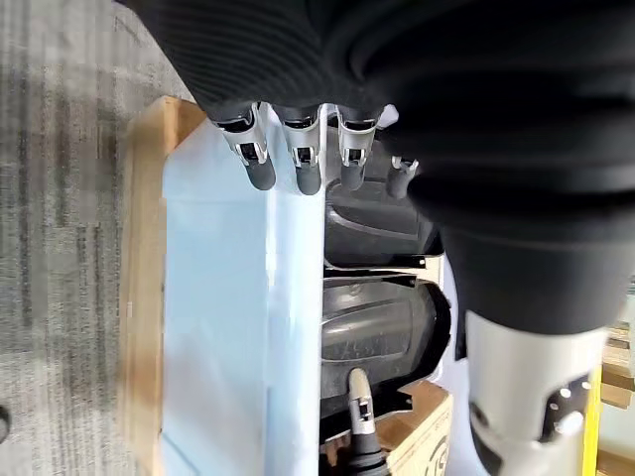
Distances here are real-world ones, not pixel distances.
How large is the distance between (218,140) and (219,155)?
0.52 inches

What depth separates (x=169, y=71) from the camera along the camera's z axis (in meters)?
0.541

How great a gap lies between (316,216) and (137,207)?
38.1 cm

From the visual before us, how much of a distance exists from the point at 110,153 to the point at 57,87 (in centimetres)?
10.3

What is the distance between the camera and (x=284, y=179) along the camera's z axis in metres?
0.158

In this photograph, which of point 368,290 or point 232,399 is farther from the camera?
point 368,290

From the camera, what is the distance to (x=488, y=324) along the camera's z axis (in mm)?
63

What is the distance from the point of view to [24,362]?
0.413 meters

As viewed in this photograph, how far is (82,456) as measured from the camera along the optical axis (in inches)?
17.97

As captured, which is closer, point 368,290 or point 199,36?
point 199,36

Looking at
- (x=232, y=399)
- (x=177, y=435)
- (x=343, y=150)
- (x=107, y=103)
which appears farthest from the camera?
(x=107, y=103)

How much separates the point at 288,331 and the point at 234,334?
0.074m

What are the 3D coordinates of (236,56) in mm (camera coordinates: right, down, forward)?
(-19, -43, 67)

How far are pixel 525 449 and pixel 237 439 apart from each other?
0.187 metres

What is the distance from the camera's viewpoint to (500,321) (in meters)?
0.061

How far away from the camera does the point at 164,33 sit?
0.065 metres

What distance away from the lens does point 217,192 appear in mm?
251

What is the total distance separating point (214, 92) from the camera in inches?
3.25

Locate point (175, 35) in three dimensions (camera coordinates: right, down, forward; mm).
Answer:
(-31, -46, 65)

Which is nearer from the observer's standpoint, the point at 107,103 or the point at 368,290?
the point at 368,290

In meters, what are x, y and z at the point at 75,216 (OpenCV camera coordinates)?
(-0.362, -0.057, 0.454)

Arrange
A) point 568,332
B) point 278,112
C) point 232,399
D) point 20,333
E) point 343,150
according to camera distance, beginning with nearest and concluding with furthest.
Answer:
point 568,332, point 278,112, point 343,150, point 232,399, point 20,333

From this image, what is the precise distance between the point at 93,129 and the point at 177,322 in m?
0.353
